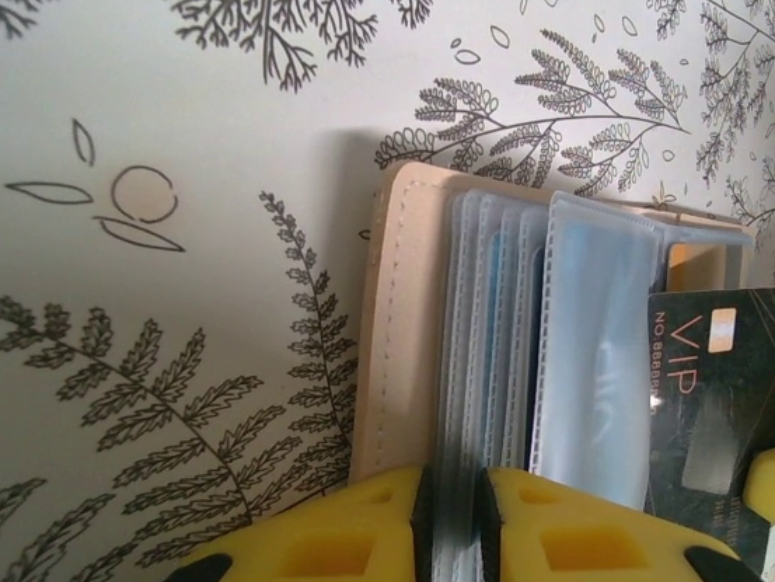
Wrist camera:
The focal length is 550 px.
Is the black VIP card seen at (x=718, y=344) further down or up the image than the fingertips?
Up.
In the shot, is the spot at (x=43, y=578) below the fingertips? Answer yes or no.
Yes.
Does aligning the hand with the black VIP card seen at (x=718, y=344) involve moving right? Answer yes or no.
Yes.
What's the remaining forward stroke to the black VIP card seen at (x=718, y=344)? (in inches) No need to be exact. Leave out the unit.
2
